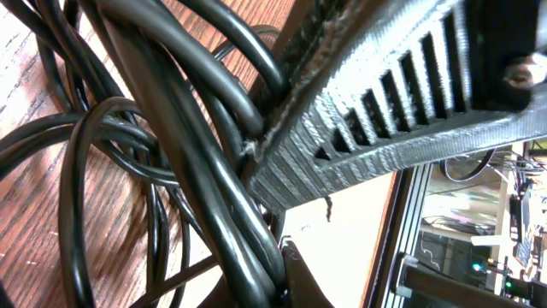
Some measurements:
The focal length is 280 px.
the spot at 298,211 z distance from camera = 0.224 m.
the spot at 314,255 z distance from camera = 0.241 m.
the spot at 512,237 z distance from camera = 1.121 m.
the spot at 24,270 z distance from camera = 0.111 m.
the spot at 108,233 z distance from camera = 0.130 m.
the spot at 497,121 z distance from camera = 0.061 m.
